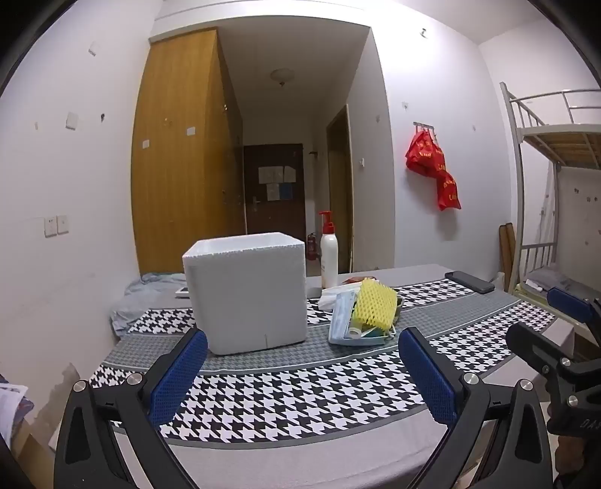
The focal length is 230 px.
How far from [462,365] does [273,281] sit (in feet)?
1.00

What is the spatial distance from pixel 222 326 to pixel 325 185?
303.0cm

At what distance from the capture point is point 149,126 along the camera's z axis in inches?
45.82

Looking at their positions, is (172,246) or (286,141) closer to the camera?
(172,246)

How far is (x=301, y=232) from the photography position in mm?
4060

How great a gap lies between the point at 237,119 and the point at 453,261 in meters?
3.24

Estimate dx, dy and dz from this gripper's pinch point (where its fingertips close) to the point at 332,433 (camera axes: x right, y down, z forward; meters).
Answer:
(0.031, 0.140, 0.057)

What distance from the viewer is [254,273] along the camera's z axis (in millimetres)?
311

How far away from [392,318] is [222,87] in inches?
90.27

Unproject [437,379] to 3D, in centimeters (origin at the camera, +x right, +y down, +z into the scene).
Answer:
(5.1, 4.4, 6.8)

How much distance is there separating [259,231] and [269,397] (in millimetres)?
3838

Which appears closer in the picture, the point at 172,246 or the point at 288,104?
the point at 172,246

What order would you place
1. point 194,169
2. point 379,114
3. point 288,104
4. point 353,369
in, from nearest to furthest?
point 353,369
point 194,169
point 379,114
point 288,104

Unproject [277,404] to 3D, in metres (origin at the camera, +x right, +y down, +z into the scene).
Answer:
(-0.028, 0.166, 0.232)

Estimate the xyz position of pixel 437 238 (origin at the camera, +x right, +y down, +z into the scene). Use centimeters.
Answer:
(104.5, -18.0, 155.6)

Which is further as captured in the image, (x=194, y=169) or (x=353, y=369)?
(x=194, y=169)

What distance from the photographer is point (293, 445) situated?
0.571 feet

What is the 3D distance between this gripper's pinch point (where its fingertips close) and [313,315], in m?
0.33

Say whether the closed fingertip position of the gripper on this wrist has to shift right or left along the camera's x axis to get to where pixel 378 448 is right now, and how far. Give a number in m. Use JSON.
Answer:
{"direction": "right", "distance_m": 0.074}

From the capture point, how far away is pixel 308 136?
12.033ft

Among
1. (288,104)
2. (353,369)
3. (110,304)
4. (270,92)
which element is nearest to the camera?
(353,369)

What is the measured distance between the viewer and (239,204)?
10.400 ft

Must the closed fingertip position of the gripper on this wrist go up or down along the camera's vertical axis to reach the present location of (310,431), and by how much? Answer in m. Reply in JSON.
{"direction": "down", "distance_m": 0.140}

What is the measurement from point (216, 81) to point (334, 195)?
2.01 m

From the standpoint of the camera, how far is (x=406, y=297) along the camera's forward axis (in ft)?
1.65

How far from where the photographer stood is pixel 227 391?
250 mm

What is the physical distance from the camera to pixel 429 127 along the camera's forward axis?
134.5 centimetres
